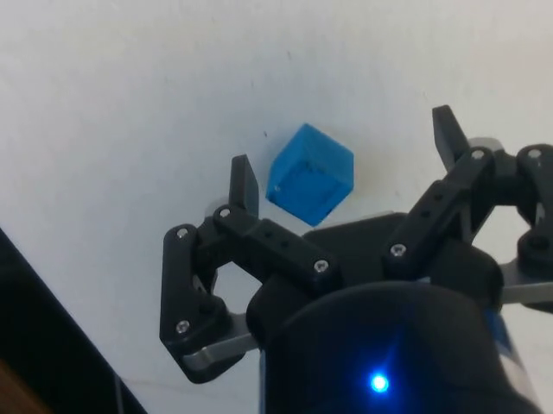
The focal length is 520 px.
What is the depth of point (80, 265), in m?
0.552
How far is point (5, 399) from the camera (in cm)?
75.8
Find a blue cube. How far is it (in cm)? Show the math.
Location: (312, 172)
Edges: (289, 211), (334, 141)
Apparent size = sqrt((334 - 289)^2 + (211 - 141)^2) = 83 px
Real size ≈ 6.8 cm
Depth = focal length * real size / apparent size = 520 * 6.8 / 83 = 42.6 cm
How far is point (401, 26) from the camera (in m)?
0.364
